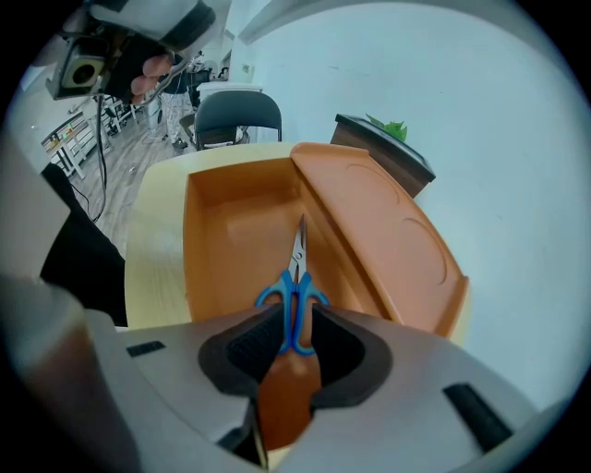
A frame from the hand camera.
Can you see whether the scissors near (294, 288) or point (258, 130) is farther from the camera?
Point (258, 130).
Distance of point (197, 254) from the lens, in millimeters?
106 millimeters.
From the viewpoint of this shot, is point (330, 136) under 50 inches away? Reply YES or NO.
YES.
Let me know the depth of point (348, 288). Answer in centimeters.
14.9 centimeters.
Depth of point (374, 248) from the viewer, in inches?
4.4 inches.
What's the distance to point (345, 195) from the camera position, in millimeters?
139 millimeters.
